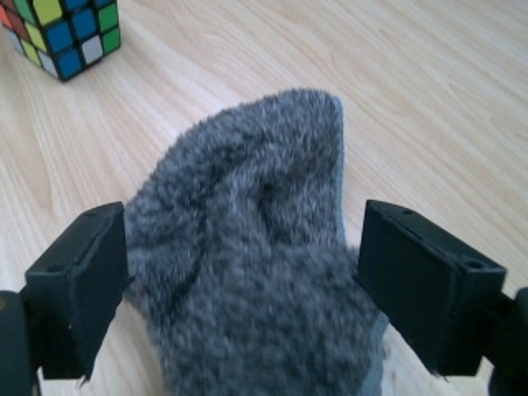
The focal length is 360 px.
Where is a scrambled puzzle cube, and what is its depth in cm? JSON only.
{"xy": [63, 32], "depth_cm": 21.3}
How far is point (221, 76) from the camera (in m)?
0.255
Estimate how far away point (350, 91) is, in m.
0.259
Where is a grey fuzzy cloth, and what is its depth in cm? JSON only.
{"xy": [268, 325], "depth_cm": 13.9}
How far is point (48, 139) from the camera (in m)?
0.212
